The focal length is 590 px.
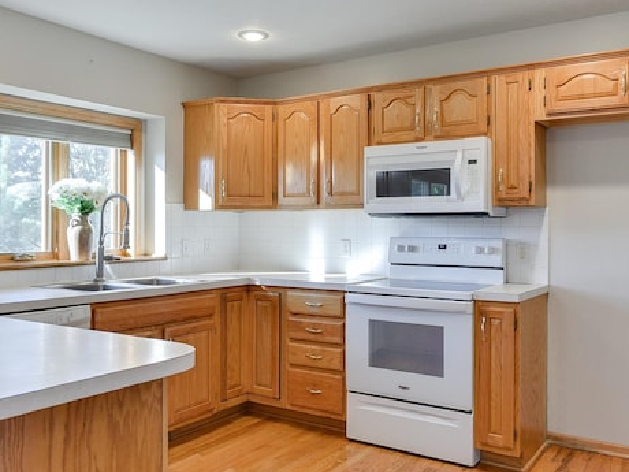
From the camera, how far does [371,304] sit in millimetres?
3212

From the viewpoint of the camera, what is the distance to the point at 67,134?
3.57 metres

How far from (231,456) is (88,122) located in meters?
2.16

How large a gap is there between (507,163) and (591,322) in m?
0.96

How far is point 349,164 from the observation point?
3.65 meters

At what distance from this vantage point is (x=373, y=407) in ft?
10.6

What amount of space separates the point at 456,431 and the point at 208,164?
226cm

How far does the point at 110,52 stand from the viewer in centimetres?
360

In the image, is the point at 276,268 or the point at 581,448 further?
the point at 276,268

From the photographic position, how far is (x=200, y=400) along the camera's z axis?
11.1 ft

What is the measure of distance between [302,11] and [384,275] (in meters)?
1.67

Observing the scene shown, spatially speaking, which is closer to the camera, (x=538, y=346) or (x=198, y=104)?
(x=538, y=346)

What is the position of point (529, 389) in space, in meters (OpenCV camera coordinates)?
(1.09, 0.78, 2.97)

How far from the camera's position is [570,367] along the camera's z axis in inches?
126

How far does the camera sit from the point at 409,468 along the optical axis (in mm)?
2912

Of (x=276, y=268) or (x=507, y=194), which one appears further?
(x=276, y=268)

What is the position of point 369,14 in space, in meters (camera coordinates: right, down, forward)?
(0.29, -1.17, 3.14)

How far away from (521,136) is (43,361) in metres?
2.54

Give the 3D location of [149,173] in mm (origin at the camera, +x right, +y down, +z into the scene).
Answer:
(-1110, -423, 4025)

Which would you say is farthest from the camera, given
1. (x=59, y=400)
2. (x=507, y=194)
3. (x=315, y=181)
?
(x=315, y=181)

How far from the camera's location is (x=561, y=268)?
10.6ft

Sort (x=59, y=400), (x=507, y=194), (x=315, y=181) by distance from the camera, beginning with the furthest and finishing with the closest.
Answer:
(x=315, y=181) > (x=507, y=194) > (x=59, y=400)

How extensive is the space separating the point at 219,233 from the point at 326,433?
5.54 feet
